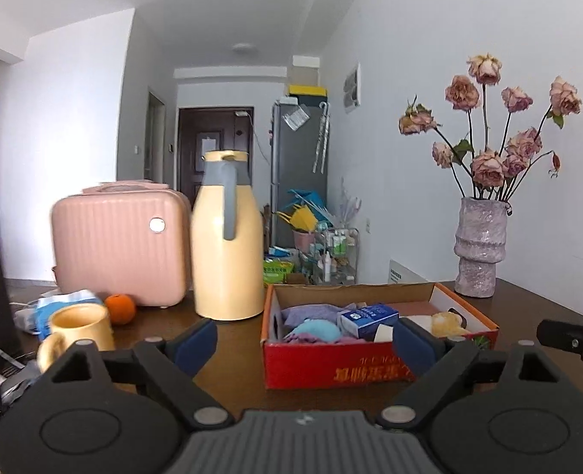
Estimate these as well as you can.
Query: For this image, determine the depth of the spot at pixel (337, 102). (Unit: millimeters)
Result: 2798
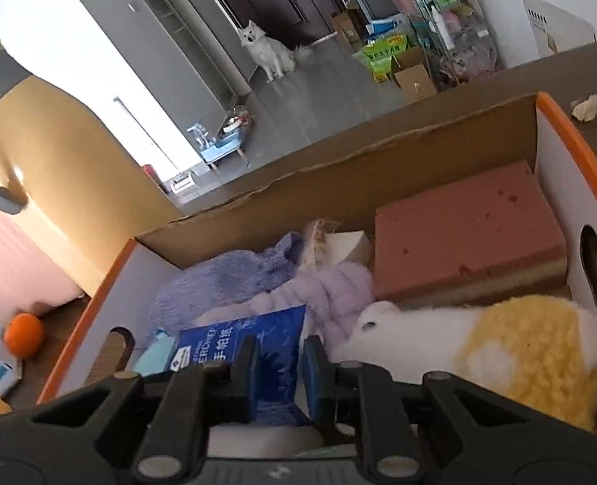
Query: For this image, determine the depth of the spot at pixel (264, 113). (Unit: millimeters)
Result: 3283
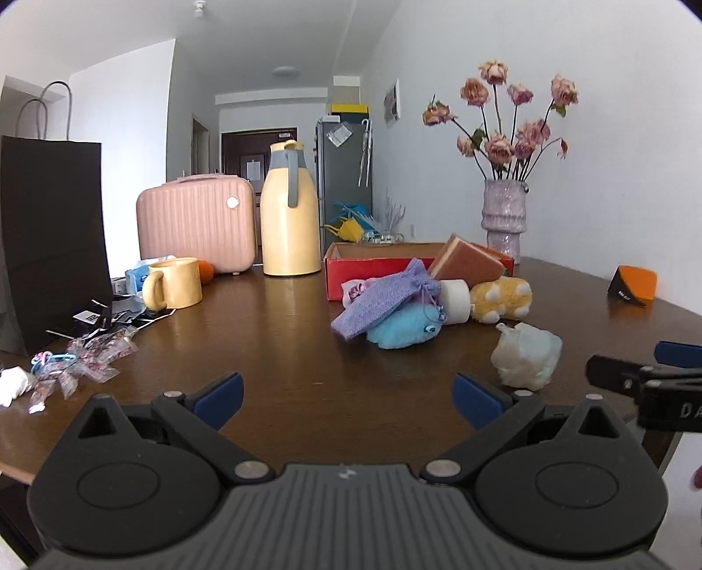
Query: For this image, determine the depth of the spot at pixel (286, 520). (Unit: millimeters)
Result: 43
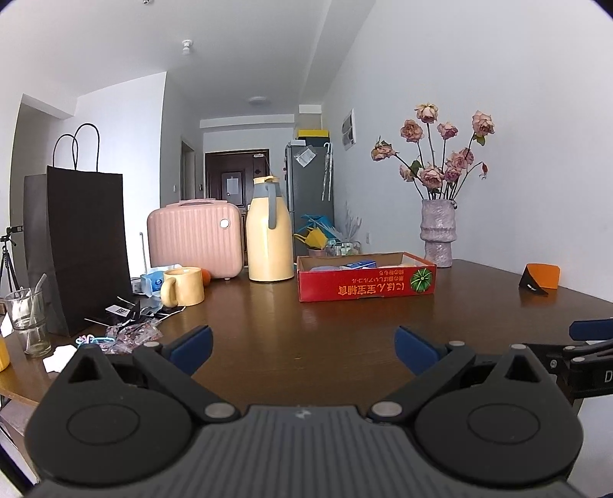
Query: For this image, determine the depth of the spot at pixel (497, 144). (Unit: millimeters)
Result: 803
